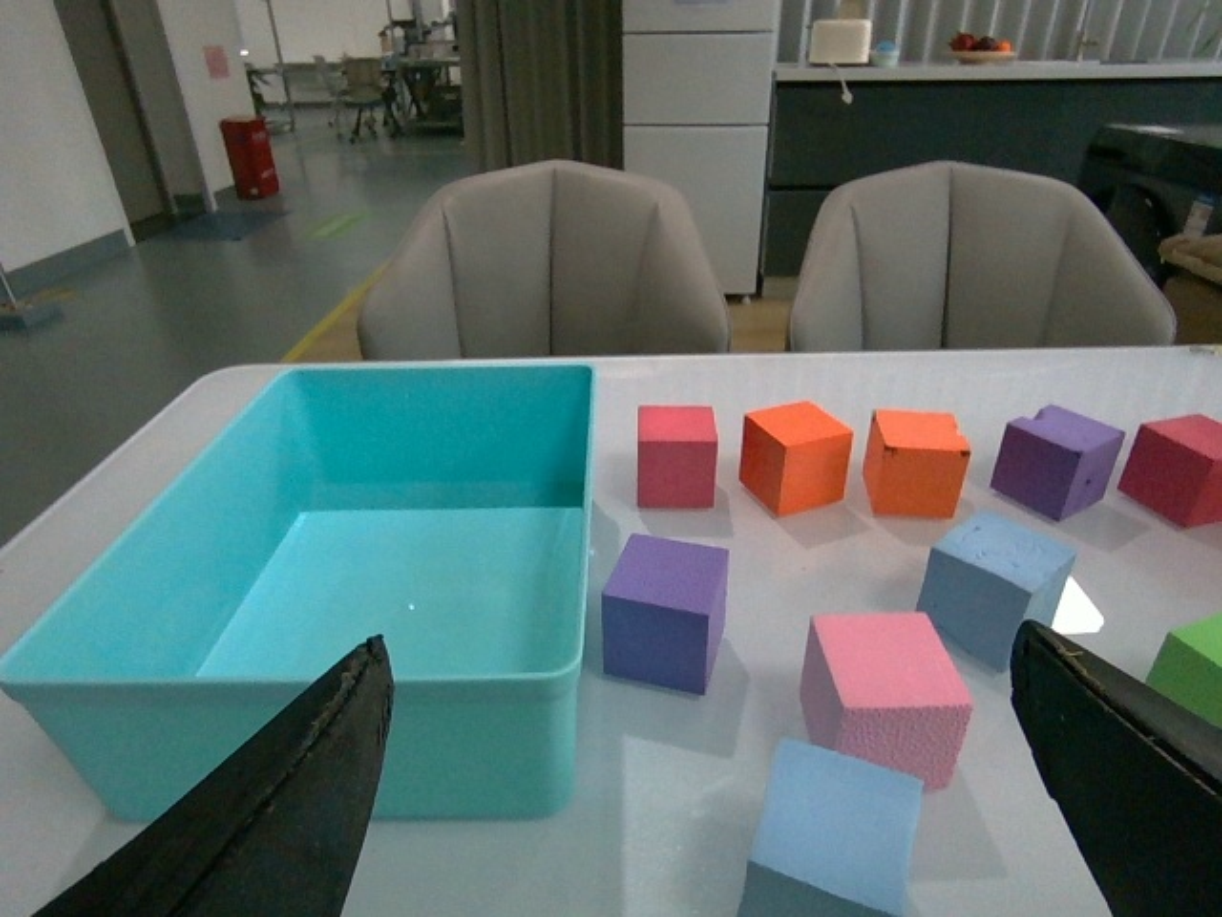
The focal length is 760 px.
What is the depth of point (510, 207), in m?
1.028
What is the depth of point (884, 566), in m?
0.522
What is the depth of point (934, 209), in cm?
103.1
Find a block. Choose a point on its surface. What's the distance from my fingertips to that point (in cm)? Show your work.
Where the fingertips would meet: at (677, 629), depth ≈ 10.2 cm
Block: at (663, 593), depth ≈ 40.2 cm
Forward = object depth - fingertip depth = 40.2 - 10.2 = 30.0 cm
Right of the fingertips ≈ 1.9 cm
Down from the fingertips ≈ 4.4 cm
Total distance = √(forward² + right² + down²) = √(30.0² + 1.9² + 4.4²) = 30.4 cm
